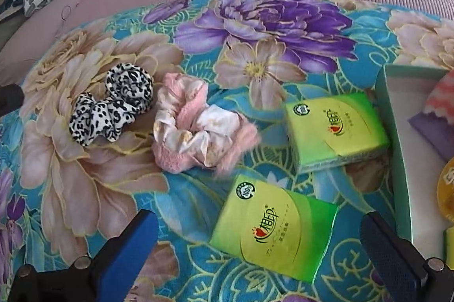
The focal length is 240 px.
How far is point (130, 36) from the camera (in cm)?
27.1
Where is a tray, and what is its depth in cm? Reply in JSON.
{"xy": [398, 163], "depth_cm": 12.8}
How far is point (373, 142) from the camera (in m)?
0.137
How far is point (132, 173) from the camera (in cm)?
17.1
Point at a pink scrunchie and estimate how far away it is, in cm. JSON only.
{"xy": [198, 133], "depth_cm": 15.2}
